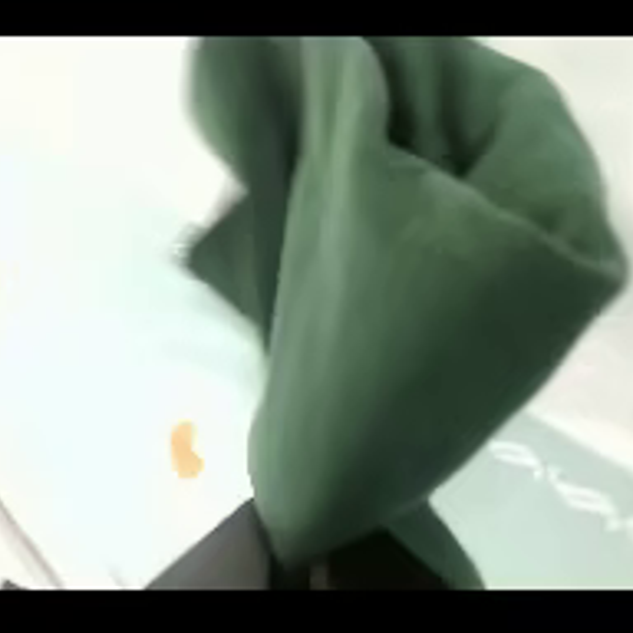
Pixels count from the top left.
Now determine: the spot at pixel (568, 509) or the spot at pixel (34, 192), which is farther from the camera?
The spot at pixel (34, 192).
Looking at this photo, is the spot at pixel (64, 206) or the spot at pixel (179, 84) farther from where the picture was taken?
The spot at pixel (64, 206).
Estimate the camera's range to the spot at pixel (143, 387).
Approx. 50.7 cm.
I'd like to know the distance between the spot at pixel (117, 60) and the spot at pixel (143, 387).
Approx. 21.7 cm.
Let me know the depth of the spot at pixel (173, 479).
Approx. 48.8 cm.
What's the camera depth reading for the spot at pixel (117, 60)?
Approx. 50.2 cm.
